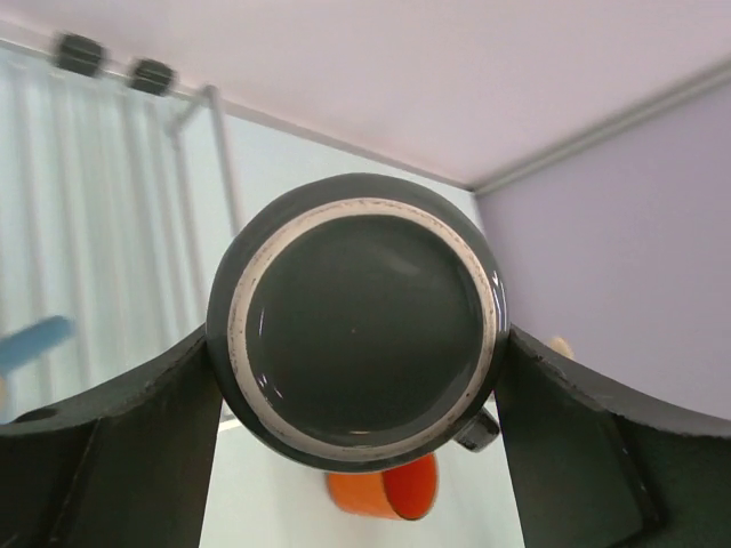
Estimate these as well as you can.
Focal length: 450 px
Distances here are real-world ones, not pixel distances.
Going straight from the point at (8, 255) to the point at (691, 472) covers 407 mm.
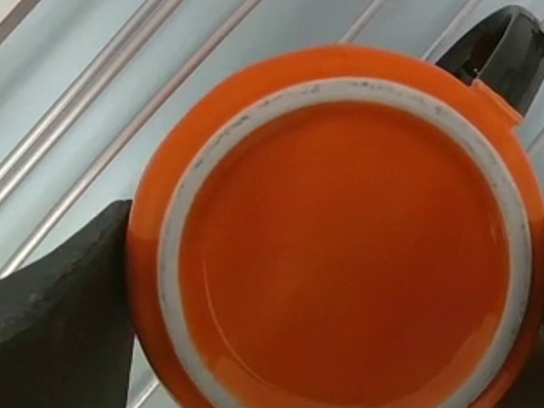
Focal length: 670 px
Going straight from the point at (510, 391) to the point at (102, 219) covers 92 mm.
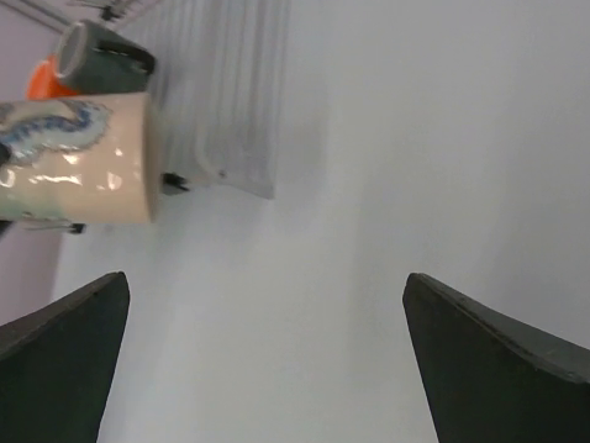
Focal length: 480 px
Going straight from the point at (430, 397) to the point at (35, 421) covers 96 mm.
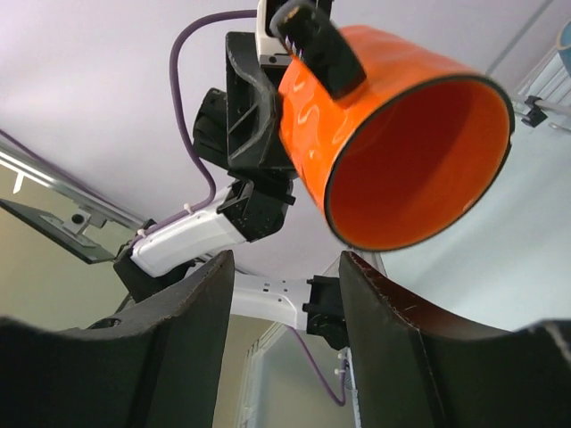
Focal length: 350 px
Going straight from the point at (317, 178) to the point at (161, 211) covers 742 mm.
